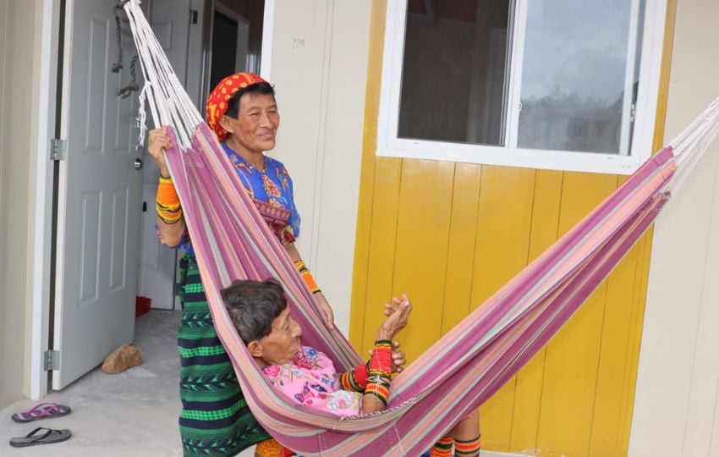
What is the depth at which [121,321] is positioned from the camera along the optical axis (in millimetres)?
3660

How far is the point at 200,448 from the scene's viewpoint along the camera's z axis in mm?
1795

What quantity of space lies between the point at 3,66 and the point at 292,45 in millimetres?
1158

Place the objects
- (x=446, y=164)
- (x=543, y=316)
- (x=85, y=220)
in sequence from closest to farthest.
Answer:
1. (x=543, y=316)
2. (x=446, y=164)
3. (x=85, y=220)

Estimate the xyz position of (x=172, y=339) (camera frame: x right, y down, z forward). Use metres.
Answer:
(-1.09, 0.65, 4.07)

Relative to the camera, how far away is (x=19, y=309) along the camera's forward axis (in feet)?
9.75

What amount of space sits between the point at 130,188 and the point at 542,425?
234 cm

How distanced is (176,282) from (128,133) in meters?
1.33

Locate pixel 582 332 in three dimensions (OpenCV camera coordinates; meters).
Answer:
(0.85, 0.40, 2.69)

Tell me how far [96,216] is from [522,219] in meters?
1.98

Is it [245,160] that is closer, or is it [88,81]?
[245,160]

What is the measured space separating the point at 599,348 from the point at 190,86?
9.70ft

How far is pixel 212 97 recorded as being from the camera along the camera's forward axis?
6.24 feet

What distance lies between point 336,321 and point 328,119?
2.56 feet

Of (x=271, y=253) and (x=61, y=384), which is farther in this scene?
(x=61, y=384)

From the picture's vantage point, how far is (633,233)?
1.87 m

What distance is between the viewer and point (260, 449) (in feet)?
6.40

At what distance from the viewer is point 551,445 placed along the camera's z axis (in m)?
2.75

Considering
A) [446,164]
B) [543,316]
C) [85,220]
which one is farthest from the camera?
[85,220]

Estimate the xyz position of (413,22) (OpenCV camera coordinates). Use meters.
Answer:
(0.21, -0.79, 2.69)

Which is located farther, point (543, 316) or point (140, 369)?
point (140, 369)

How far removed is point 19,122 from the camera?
288 centimetres

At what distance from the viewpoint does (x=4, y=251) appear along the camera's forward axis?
288 centimetres
